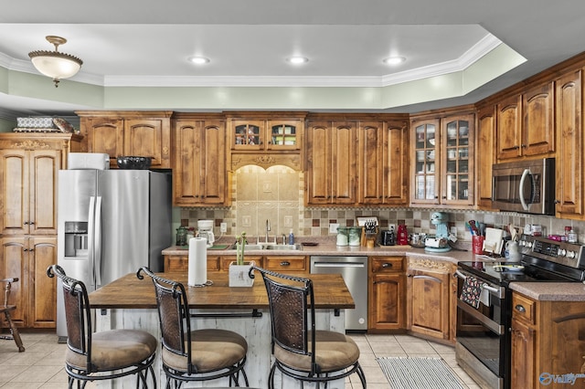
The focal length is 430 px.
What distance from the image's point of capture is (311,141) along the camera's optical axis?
491 centimetres

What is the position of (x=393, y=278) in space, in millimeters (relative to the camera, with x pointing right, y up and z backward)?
(1072, -888, -4602)

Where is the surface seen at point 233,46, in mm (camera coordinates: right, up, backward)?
(-489, 1232, -3596)

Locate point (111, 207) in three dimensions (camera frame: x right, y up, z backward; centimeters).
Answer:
(-180, -13, -432)

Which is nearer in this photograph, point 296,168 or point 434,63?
point 434,63

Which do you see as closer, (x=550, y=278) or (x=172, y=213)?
(x=550, y=278)

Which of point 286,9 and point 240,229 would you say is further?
point 240,229

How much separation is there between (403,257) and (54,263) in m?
3.66

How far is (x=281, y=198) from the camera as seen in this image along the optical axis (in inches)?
207

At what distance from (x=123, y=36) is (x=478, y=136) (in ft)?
11.1

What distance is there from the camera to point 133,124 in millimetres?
4797

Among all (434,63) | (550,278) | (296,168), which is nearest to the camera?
(550,278)

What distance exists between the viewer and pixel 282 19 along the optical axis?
7.67 ft

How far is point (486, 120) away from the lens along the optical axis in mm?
4156

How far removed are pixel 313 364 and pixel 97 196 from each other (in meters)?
3.10

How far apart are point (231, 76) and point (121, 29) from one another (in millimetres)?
1449

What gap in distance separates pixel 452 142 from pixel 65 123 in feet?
13.5

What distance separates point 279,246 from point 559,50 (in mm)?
3283

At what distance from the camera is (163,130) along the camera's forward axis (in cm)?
479

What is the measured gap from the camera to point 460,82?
4.02 meters

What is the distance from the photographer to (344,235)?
4.99 m

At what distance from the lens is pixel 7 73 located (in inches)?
158

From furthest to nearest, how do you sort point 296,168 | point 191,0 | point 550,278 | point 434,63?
point 296,168 > point 434,63 > point 550,278 > point 191,0
